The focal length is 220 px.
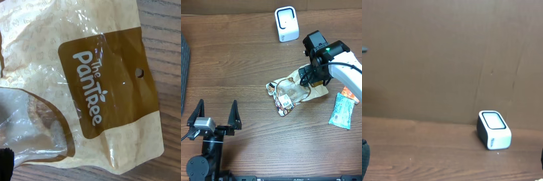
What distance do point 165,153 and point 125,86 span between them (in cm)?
7.7

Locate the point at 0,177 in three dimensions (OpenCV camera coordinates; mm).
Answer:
(-36, 35, 93)

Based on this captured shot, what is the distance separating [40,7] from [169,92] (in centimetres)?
11.7

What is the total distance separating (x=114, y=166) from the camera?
17.0 centimetres

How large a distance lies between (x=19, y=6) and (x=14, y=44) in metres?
0.027

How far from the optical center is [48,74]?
5.78 inches

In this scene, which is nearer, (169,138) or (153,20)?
(153,20)

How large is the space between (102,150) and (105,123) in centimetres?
2.2

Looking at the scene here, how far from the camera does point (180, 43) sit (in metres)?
0.159

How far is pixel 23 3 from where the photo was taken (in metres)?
0.154

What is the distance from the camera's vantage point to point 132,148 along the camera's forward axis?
0.556ft

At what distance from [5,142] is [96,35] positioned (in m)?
0.101

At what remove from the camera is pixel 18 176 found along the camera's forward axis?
20.2cm

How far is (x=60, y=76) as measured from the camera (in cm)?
14.5

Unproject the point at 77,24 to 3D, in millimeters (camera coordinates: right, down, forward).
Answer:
(-8, -45, 146)

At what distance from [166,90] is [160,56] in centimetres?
2.8

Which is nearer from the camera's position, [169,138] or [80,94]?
[80,94]

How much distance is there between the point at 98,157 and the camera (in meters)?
0.164

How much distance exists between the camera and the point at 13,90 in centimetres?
16.0

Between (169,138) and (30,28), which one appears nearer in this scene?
(30,28)

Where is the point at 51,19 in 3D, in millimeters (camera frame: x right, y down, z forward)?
(-26, -48, 147)
